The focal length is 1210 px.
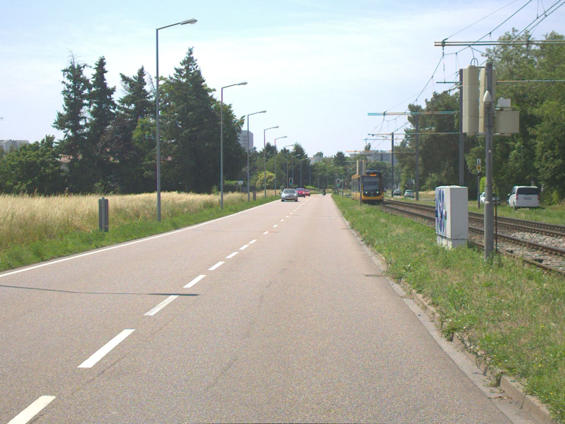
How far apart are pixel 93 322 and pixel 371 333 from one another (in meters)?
3.30

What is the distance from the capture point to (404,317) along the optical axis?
597 inches

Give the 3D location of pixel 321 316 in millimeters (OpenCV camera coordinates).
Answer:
(482, 1298, 15122)

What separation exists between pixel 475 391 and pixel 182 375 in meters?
2.45

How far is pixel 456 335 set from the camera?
41.6ft

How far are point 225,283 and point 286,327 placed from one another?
21.4 ft

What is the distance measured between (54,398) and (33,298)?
8.43 meters

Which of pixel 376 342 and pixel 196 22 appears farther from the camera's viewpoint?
pixel 196 22

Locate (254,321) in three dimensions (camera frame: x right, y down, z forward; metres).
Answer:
(-0.33, 1.30, 14.55)

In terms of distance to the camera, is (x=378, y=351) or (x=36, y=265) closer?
(x=378, y=351)

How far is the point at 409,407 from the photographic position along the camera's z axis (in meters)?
8.74

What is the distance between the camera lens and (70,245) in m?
29.5

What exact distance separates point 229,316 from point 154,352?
3.42 meters

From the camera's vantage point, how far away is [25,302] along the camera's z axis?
16529 mm

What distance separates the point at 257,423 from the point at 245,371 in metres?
2.35

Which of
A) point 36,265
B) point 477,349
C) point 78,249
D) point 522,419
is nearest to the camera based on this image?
point 522,419

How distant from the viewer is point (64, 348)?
465 inches

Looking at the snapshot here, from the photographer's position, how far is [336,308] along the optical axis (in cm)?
1619

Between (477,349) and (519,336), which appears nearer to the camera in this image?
(477,349)

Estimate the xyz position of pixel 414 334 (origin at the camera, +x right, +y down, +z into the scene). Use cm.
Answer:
(145, 133, 1331)

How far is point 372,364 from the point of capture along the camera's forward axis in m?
11.0

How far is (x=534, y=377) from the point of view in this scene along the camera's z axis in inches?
360

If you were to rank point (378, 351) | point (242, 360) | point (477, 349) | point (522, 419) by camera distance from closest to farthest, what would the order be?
1. point (522, 419)
2. point (477, 349)
3. point (242, 360)
4. point (378, 351)
